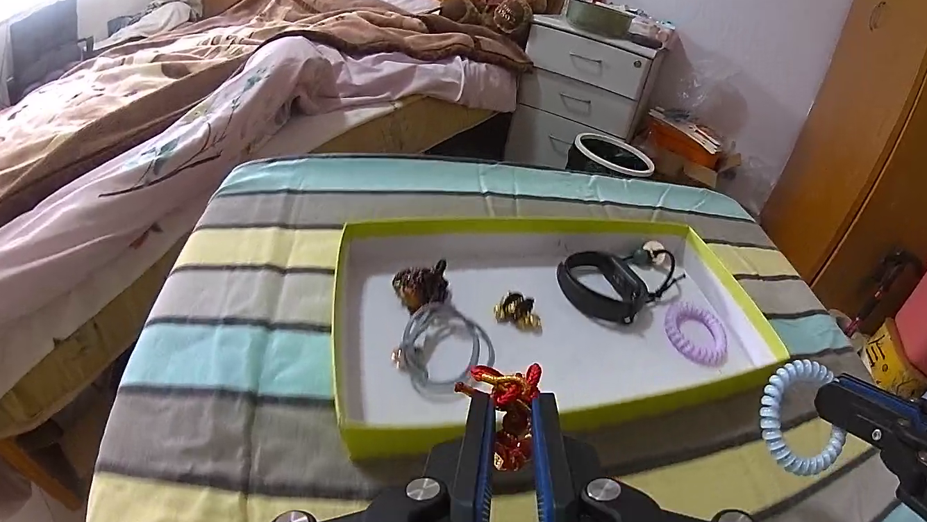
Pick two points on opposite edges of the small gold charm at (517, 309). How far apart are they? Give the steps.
Real size ≈ 2.7 cm
Endpoints: (498, 303), (539, 317)
Size in the image = √((539 - 498)² + (317 - 303)²) = 43 px
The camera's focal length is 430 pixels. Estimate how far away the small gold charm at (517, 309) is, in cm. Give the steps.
Distance from the camera = focal length · real size / size in the image = 430 · 2.7 / 43 = 27.0 cm
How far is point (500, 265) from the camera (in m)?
0.31
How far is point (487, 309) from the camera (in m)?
0.27
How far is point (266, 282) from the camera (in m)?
0.25
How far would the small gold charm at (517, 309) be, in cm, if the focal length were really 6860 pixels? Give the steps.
Distance from the camera = focal length · real size / size in the image = 6860 · 2.7 / 43 = 430.7 cm
